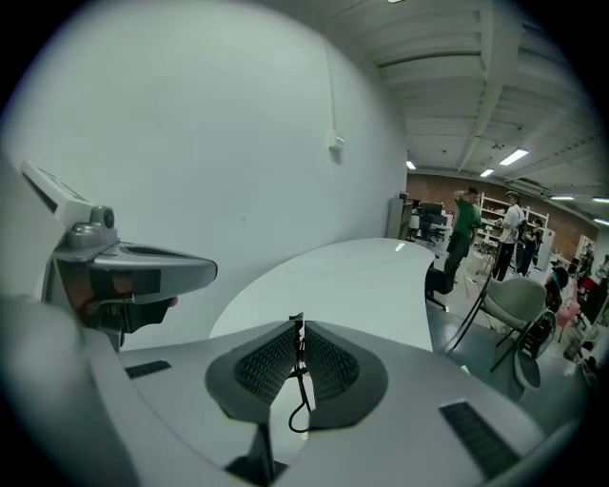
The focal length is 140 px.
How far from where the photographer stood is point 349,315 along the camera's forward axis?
0.347 meters

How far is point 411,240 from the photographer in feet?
6.005

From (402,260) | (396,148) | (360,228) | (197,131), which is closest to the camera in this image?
(197,131)

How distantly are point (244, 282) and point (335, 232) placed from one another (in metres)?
0.590

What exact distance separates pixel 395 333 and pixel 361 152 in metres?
1.053

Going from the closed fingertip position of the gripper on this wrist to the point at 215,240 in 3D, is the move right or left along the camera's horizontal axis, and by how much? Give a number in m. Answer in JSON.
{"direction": "left", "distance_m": 0.278}

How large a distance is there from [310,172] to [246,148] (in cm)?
30.8

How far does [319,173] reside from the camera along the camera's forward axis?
0.660 metres

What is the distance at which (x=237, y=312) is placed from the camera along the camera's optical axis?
14.35 inches

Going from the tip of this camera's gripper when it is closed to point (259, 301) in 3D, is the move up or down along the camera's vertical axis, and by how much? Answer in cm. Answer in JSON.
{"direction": "down", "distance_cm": 10.3}

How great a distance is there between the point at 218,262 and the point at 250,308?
20.6cm

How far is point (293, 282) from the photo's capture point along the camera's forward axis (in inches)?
19.70

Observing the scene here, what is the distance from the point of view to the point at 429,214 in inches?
101.13

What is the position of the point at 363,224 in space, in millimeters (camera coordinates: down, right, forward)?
(-199, 509, 1099)

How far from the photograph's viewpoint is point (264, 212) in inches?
21.09

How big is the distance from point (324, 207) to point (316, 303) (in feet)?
1.697

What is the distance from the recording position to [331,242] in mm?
862

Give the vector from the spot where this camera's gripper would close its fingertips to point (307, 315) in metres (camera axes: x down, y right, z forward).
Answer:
(0.118, 0.026, 0.250)

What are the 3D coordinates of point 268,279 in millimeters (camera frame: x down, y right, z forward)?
(109, -117, 520)

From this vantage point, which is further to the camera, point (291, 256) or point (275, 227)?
point (291, 256)

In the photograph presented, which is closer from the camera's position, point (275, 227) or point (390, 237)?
point (275, 227)

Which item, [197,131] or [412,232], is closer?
[197,131]

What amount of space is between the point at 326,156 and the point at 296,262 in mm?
560

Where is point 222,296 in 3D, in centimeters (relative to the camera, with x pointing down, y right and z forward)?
(17.8, -29.9, 49.9)

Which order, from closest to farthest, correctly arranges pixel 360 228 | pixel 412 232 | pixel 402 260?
pixel 402 260 < pixel 360 228 < pixel 412 232

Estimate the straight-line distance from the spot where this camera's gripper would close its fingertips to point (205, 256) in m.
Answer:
0.448

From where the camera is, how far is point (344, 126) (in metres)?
0.683
